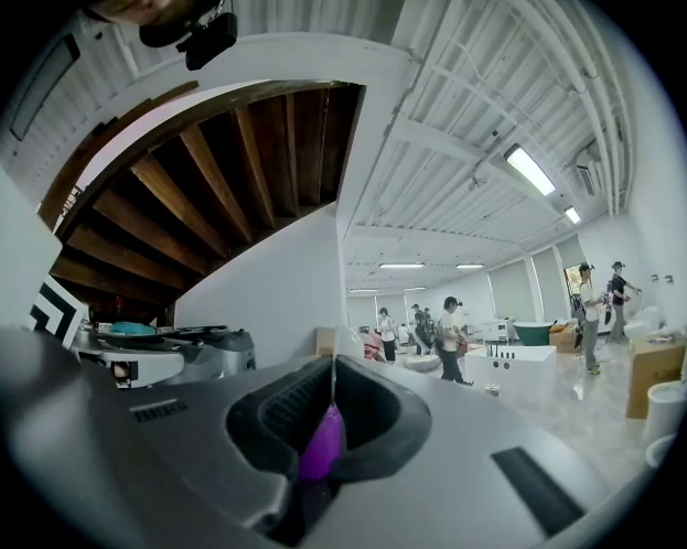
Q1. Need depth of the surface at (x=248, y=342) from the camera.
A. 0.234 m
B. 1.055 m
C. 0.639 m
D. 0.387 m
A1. B

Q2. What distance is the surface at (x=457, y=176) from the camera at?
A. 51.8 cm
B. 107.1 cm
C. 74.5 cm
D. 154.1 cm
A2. D

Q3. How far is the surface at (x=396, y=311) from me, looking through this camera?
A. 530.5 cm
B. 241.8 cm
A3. A

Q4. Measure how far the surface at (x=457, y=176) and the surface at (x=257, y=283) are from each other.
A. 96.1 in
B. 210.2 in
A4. A

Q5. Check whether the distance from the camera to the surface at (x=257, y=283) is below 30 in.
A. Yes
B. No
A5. B

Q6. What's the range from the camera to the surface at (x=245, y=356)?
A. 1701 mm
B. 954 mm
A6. B

